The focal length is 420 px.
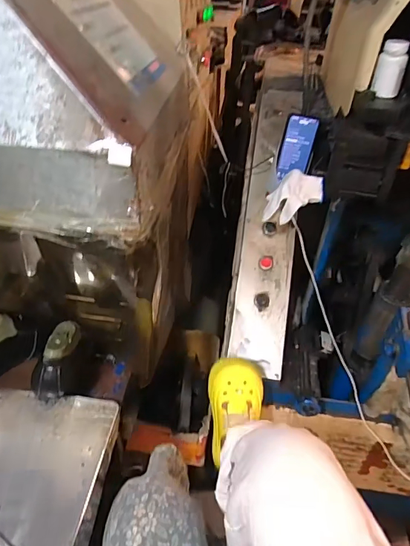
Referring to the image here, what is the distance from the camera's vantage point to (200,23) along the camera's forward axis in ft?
3.63

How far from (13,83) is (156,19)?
0.48 metres

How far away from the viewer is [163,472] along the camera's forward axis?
2.009 ft

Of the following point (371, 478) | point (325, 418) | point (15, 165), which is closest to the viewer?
point (15, 165)

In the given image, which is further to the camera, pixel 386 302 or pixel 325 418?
pixel 325 418

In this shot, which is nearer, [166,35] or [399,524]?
[166,35]

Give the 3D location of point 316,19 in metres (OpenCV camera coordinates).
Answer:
(0.472, -1.070, 1.781)

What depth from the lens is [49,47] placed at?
550 mm

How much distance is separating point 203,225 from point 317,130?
1121 mm

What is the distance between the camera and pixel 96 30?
665mm

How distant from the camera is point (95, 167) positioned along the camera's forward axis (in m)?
0.59

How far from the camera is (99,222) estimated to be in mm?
667

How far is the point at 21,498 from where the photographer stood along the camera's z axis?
0.61 m

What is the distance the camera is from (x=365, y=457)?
3.586 ft

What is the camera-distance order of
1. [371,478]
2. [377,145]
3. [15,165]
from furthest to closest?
[371,478]
[377,145]
[15,165]

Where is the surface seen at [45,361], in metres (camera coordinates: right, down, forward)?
(-0.272, 0.152, 0.721)

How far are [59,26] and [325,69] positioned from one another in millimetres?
830

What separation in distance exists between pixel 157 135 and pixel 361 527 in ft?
2.00

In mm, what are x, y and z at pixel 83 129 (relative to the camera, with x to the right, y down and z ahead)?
(-165, -196, 575)

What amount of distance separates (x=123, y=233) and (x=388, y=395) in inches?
27.22

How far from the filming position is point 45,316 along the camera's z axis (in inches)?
36.05

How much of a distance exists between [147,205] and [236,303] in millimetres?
425
